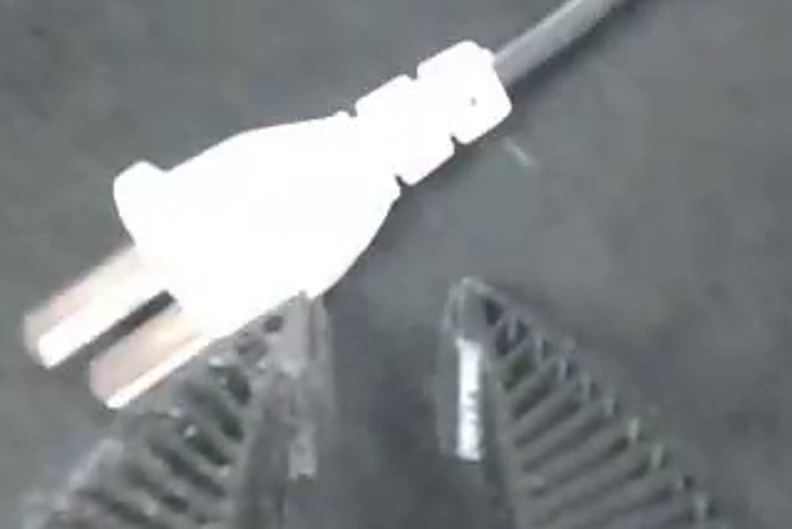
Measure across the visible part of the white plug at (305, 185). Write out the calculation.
Physical size ≈ 5.8 cm
Edges: (28, 340), (498, 78)
Apparent size = √((498 - 28)² + (340 - 78)²) = 538 px
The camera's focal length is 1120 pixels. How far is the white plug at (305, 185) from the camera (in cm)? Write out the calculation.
Distance = focal length × physical size / apparent size = 1120 × 5.8 / 538 = 12.1 cm
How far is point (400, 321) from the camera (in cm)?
12.7
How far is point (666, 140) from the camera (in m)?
0.128
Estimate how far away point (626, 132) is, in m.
0.127
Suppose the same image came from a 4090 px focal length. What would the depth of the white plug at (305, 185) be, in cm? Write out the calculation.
Distance = focal length × physical size / apparent size = 4090 × 5.8 / 538 = 44.1 cm
